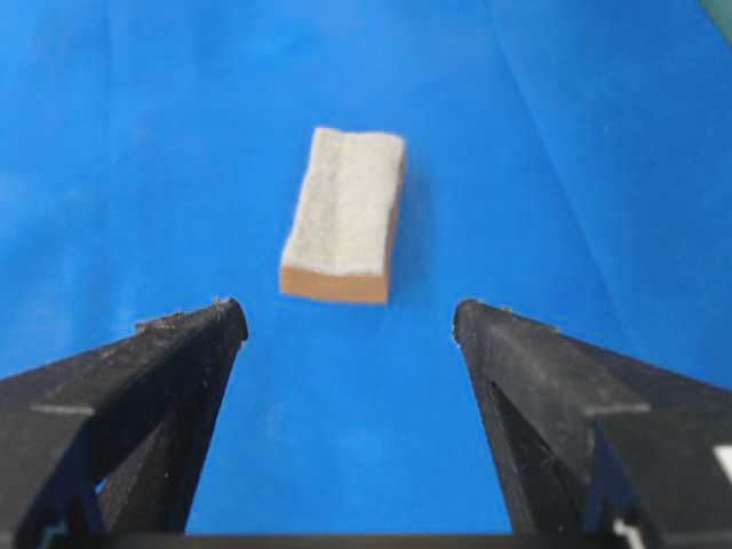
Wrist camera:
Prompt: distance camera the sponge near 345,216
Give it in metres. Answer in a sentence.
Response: It's roughly 0.41 m from the lens.

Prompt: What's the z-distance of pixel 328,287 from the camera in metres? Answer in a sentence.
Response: The camera is 0.40 m from pixel 328,287.

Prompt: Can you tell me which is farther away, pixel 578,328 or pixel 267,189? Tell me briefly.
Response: Probably pixel 267,189.

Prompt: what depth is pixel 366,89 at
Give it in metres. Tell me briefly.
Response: Depth: 0.52 m.

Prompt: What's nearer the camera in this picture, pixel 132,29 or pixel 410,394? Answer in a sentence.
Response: The nearer one is pixel 410,394.

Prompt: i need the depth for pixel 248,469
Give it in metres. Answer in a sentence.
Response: The depth is 0.36 m.

